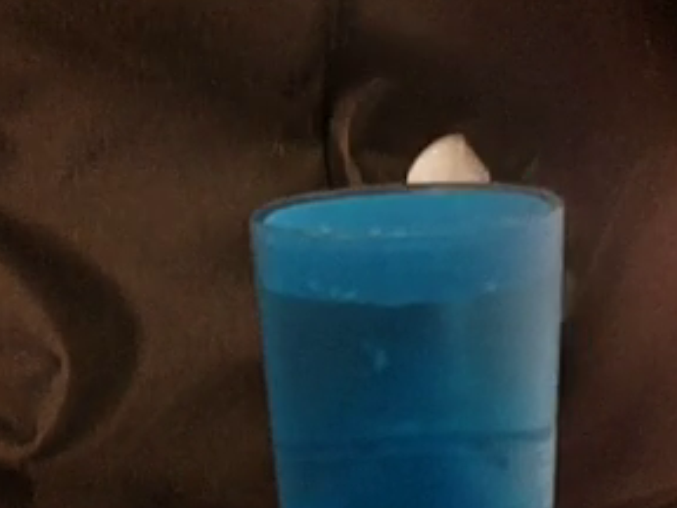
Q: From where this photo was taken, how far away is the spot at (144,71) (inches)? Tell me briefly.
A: It's 7.2 inches away.
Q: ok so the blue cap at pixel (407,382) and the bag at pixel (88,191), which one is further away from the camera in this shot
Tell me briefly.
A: The bag is further away.
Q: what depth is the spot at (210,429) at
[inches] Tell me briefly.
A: Looks like 7.6 inches.
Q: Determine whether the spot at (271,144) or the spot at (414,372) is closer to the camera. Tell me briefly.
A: It's the spot at (414,372).
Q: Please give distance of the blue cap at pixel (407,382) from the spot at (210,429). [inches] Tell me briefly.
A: They're about 5.5 inches apart.
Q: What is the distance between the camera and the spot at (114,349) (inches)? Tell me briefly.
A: Around 7.4 inches.
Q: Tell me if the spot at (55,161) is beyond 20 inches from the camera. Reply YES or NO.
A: NO
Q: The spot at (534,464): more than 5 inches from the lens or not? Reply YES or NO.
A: NO
